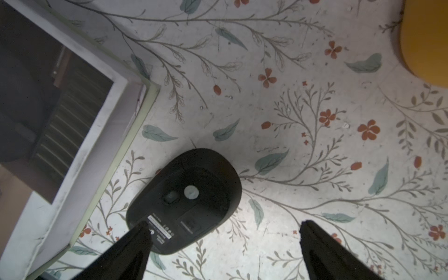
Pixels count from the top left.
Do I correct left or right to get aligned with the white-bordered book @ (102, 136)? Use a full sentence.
With respect to the fingers, the white-bordered book @ (102, 136) is located on the left.

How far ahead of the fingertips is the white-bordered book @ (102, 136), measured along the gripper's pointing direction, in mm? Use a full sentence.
The remaining forward travel before the fingers are even with the white-bordered book @ (102, 136) is 29 millimeters.

